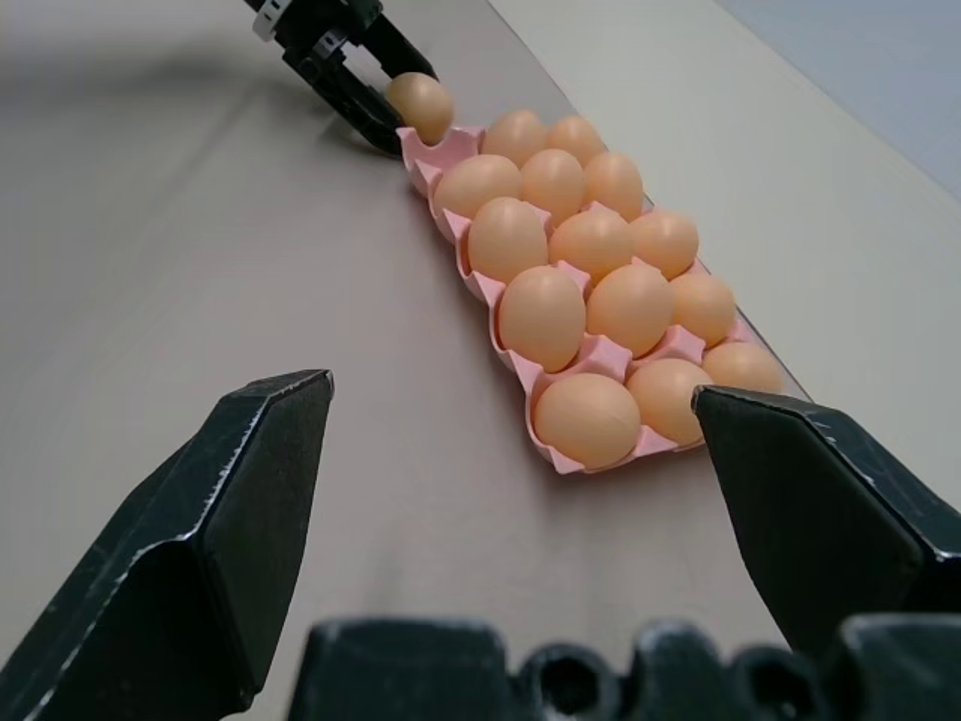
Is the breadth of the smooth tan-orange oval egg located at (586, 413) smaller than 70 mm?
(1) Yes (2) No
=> 1
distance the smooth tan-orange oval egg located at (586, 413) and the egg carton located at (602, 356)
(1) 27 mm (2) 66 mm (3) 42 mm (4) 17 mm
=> 3
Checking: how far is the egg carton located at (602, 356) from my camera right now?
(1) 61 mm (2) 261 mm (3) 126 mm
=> 2
